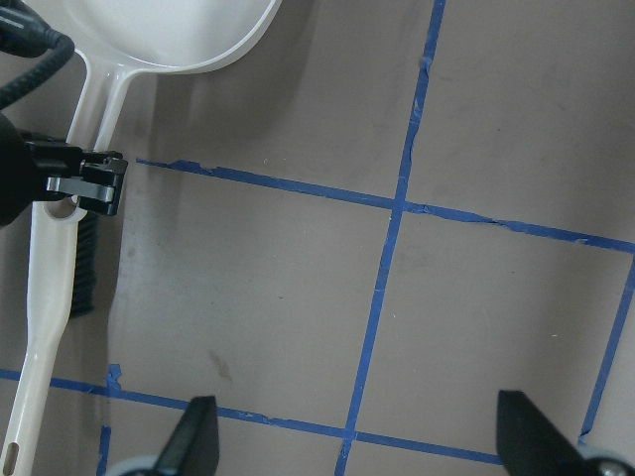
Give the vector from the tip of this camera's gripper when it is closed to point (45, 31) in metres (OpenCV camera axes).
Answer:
(-0.167, -0.176, 0.099)

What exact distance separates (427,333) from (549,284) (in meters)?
0.125

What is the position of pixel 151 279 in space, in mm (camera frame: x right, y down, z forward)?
(-161, 38, 442)

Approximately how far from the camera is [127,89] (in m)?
0.412

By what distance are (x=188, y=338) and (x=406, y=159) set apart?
0.890ft

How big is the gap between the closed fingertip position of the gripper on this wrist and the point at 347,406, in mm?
323

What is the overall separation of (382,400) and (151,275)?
259 millimetres

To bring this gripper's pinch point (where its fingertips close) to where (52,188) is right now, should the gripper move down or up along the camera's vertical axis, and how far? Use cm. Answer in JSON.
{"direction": "up", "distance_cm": 9.0}

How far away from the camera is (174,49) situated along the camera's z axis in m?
0.405

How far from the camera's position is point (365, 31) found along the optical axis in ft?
1.314

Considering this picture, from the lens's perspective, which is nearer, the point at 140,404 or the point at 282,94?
the point at 282,94

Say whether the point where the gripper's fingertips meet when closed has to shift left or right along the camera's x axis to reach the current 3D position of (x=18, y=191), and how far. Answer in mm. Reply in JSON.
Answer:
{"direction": "left", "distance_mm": 191}

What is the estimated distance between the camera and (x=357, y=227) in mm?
432

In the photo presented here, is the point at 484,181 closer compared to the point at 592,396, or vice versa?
the point at 484,181

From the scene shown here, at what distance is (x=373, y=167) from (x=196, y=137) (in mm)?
163

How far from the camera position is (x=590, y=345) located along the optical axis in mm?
450

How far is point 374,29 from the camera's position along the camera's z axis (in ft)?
1.312

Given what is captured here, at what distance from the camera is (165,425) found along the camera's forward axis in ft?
1.539

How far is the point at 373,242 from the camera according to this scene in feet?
1.424

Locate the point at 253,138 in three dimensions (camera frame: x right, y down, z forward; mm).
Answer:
(-59, -92, 418)

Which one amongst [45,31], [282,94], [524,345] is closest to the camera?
[45,31]

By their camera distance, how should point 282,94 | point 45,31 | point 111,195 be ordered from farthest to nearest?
point 282,94 > point 111,195 > point 45,31

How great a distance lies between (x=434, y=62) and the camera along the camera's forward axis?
0.405 m

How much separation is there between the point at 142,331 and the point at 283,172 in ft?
0.687

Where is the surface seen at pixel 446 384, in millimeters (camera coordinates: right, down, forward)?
(127, 144, 458)

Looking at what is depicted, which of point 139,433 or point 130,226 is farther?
point 139,433

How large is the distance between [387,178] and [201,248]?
0.186m
